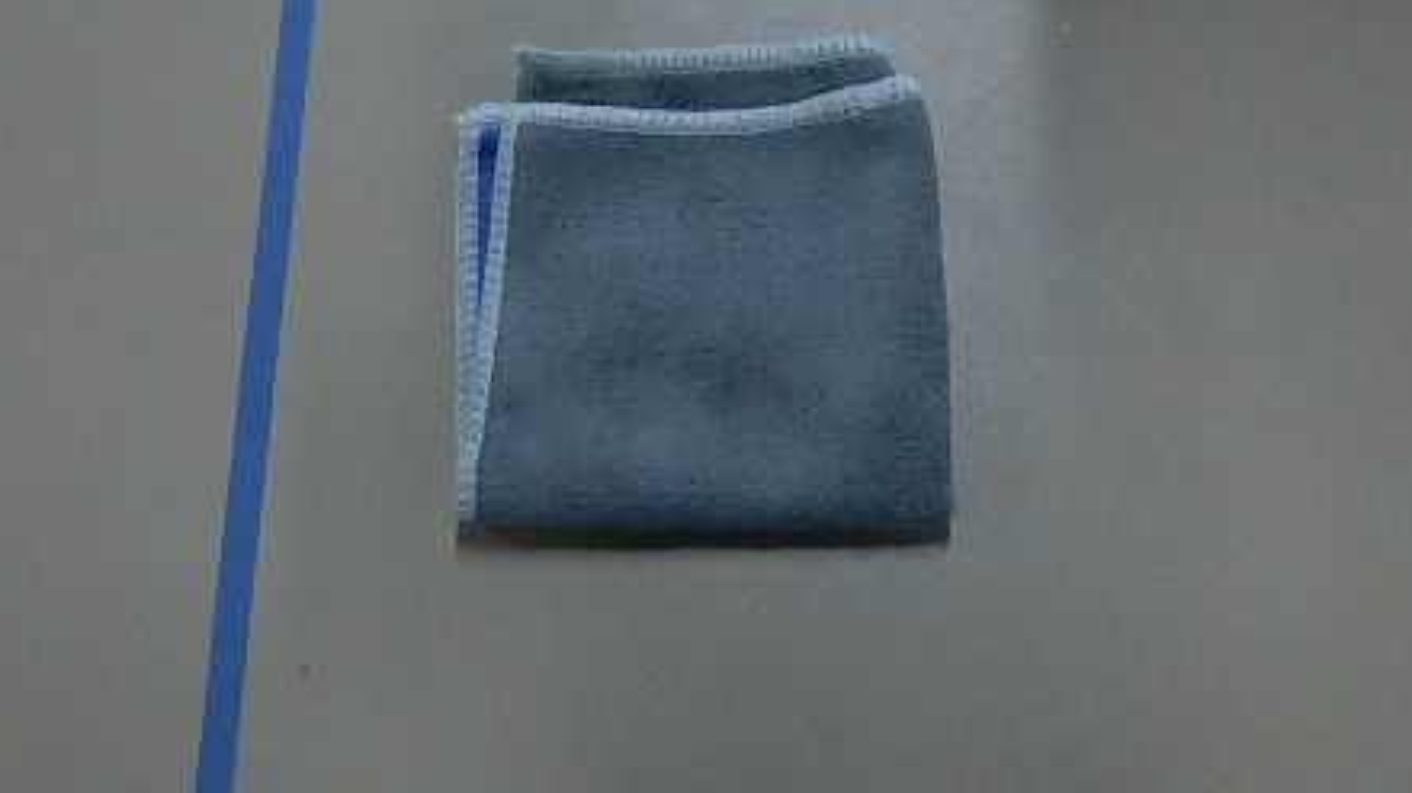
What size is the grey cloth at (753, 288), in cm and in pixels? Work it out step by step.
True size ≈ 12.6 cm
Opposite edges: (463, 288), (941, 288)
Apparent size = 941 - 463 = 478 px
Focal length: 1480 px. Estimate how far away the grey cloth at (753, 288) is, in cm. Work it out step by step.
Depth = focal length × true size / apparent size = 1480 × 12.6 / 478 = 39.0 cm
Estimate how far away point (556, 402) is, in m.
0.38
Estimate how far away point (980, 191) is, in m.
0.40
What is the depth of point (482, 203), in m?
0.41
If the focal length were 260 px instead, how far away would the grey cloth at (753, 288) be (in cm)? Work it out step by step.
Depth = focal length × true size / apparent size = 260 × 12.6 / 478 = 6.9 cm
